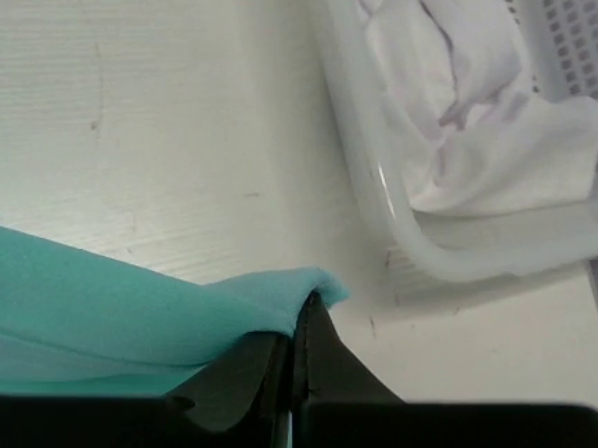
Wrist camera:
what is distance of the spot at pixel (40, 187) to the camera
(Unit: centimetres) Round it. The depth is 29cm.
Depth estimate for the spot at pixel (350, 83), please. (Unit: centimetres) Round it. The spot at pixel (350, 83) sits about 25cm away.
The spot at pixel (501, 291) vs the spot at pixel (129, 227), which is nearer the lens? The spot at pixel (129, 227) is the nearer one.
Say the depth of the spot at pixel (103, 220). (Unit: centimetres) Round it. The spot at pixel (103, 220) sits about 30cm away.
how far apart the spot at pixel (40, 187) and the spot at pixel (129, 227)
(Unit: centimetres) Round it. Best guess: 5cm.
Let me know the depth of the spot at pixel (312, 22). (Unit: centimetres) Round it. Close to 37cm.
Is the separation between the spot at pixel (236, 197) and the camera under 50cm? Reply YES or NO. YES
